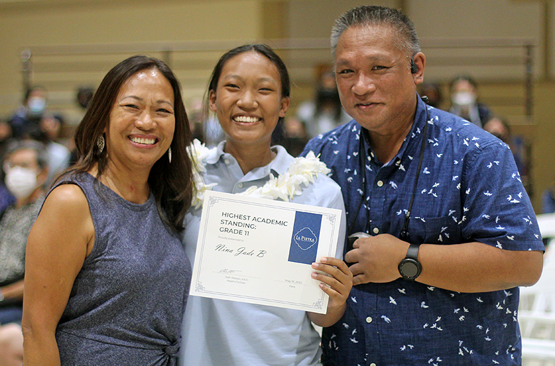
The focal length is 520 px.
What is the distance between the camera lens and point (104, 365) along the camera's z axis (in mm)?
1462

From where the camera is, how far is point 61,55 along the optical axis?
815 centimetres

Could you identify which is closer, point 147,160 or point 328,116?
point 147,160

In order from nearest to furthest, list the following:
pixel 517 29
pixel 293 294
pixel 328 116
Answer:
pixel 293 294 → pixel 328 116 → pixel 517 29

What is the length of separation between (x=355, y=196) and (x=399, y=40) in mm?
542

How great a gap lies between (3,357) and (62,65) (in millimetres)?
6750

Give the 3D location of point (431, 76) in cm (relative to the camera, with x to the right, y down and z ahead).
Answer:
(237, -164, 798)

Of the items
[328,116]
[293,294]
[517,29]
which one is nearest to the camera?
[293,294]

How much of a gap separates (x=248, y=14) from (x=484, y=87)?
3774 millimetres

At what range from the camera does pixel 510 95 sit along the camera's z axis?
7.78 meters

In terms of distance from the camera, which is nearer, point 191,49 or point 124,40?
point 191,49

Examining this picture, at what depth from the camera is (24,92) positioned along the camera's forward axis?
7285 millimetres

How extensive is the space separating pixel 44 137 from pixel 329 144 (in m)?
4.57

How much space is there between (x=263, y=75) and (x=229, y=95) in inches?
5.2

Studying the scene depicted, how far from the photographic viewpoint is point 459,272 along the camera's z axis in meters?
1.59

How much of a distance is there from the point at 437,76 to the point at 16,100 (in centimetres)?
701

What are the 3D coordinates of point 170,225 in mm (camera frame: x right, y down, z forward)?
(-346, 136, 1685)

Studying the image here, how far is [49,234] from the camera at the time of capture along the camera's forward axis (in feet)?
4.54

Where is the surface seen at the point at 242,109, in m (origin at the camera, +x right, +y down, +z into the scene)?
(-0.12, -0.25, 1.75)

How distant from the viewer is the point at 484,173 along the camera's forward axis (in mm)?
1606

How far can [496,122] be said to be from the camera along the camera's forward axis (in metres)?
4.92

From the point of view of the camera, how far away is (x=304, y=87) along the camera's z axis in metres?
8.29

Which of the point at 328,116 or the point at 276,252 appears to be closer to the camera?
the point at 276,252
